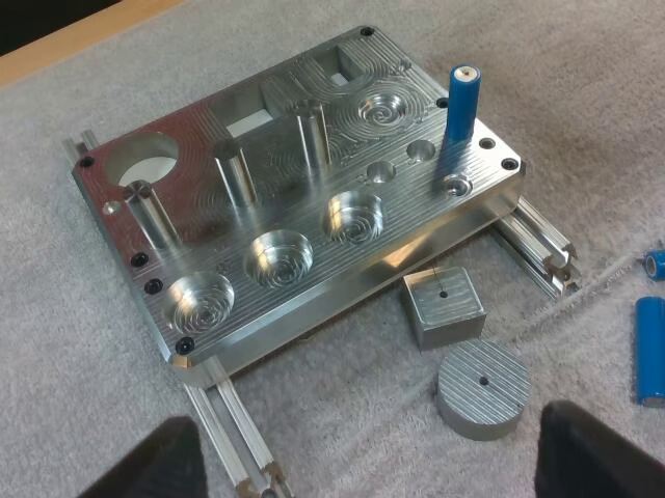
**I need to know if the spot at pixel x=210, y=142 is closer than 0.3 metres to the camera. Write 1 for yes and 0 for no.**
0

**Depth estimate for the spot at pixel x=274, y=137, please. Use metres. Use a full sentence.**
The camera is separated from the spot at pixel x=274, y=137 by 0.423 metres.

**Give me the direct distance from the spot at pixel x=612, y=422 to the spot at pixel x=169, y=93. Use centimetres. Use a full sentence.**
A string stretched from the spot at pixel x=612, y=422 to the spot at pixel x=169, y=93 would measure 42.2 centimetres.

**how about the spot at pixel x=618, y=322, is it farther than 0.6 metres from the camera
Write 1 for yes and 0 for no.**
0

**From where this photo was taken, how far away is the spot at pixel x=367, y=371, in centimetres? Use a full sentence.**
From the viewpoint of this photo, the spot at pixel x=367, y=371 is 38.8 centimetres away.

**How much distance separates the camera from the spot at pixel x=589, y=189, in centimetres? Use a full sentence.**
The camera is separated from the spot at pixel x=589, y=189 by 45.1 centimetres.

